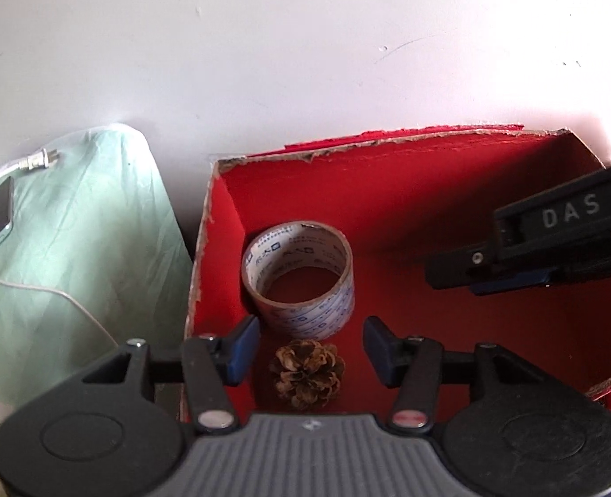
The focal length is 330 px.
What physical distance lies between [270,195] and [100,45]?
27.2cm

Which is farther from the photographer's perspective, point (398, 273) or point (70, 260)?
point (398, 273)

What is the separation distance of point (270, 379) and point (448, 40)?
0.344 meters

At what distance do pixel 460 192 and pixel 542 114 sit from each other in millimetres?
190

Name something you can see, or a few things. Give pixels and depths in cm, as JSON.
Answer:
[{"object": "tape roll", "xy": [300, 276], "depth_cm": 30.5}, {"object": "pine cone", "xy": [307, 373], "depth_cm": 21.2}, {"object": "red box", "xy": [416, 187], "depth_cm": 24.6}]

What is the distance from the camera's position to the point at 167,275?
364mm

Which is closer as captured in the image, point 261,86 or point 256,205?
point 256,205

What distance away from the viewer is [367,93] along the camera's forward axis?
1.010ft

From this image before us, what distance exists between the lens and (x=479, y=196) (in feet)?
0.840

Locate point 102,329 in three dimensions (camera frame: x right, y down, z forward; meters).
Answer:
(-0.184, 0.073, 0.251)

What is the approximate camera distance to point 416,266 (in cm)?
29.7

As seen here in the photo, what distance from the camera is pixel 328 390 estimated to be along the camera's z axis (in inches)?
8.29

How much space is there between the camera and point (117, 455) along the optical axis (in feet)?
0.151

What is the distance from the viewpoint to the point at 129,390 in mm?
67

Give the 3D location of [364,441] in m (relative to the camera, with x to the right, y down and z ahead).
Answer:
(0.011, 0.038, 0.055)

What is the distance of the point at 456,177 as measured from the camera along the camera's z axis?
24.0cm

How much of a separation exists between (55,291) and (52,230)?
0.056m

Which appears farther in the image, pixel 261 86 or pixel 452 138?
pixel 261 86
